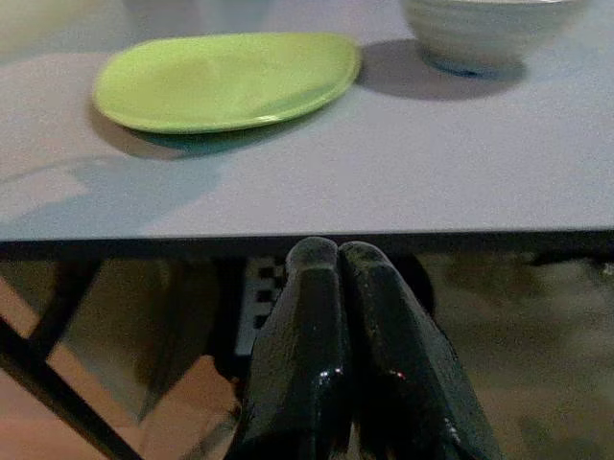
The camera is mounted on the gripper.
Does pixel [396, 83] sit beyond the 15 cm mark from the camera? yes
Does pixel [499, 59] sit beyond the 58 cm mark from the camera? no
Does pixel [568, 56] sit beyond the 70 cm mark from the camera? no
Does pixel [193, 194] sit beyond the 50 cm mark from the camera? no
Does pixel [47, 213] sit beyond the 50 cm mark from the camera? no
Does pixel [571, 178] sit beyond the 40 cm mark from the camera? no
